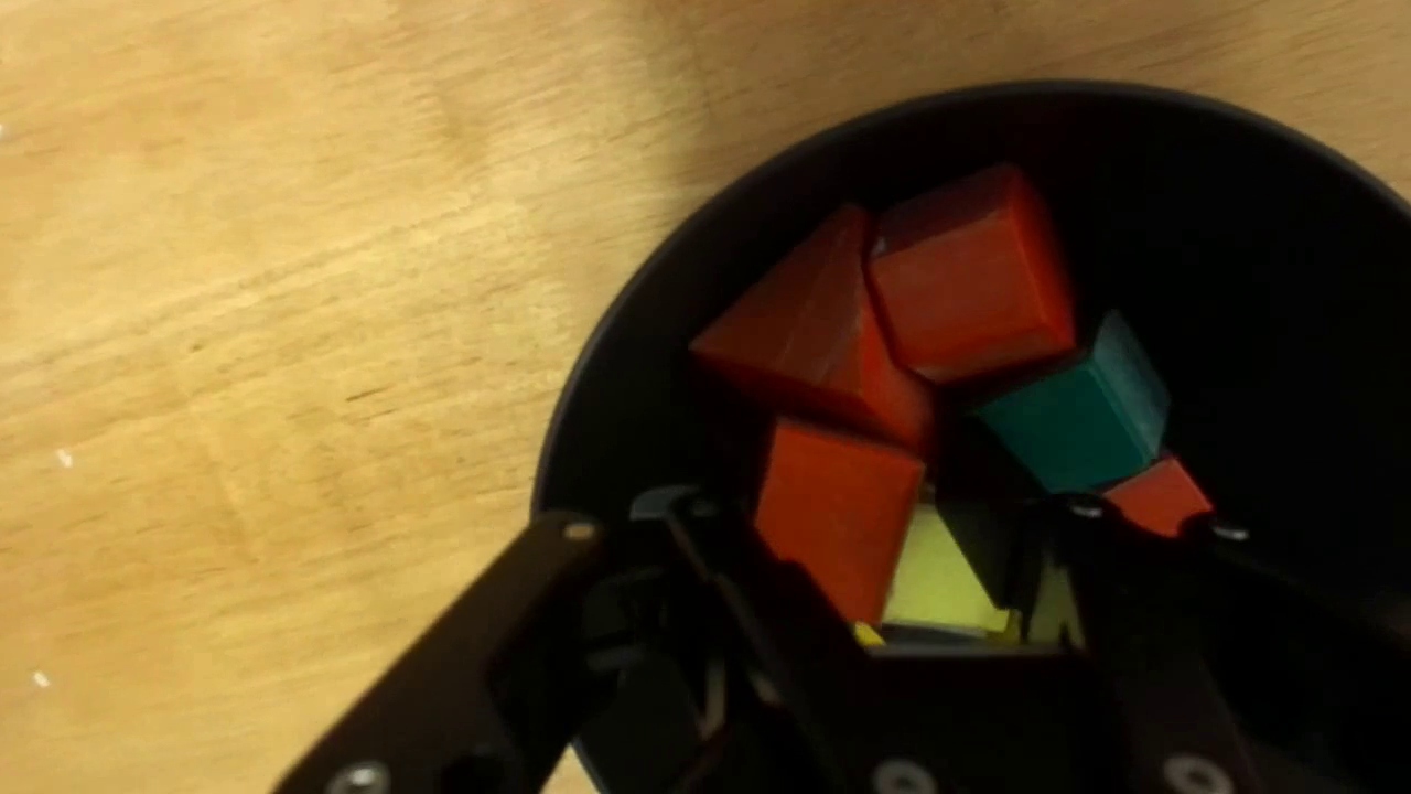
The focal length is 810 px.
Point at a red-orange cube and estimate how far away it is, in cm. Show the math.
Location: (843, 503)
Opposite edges: (758, 503), (902, 542)
Size in the image = √((902 − 758)² + (542 − 503)²) = 149 px
Real size ≈ 2.7 cm
Depth = focal length × real size ÷ size in the image = 810 × 2.7 ÷ 149 = 14.7 cm
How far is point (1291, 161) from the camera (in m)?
0.124
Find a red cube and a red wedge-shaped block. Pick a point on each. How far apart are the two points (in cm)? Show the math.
Red cube: at (977, 288), depth ≈ 14.3 cm
Red wedge-shaped block: at (810, 314), depth ≈ 15.0 cm
Difference across the image ≈ 2.9 cm
Depth difference = 15.0 − 14.3 = 0.7 cm
Distance = √(difference across the image² + depth difference²) = √(2.9² + 0.7²) = 3.0 cm
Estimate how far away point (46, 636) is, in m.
0.241
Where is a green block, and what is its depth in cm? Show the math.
Location: (1080, 426)
Opposite edges: (1053, 372), (1127, 476)
Size in the image = √((1127 − 1053)² + (476 − 372)²) = 128 px
Real size ≈ 2.4 cm
Depth = focal length × real size ÷ size in the image = 810 × 2.4 ÷ 128 = 15.2 cm
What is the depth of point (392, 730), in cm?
8.1
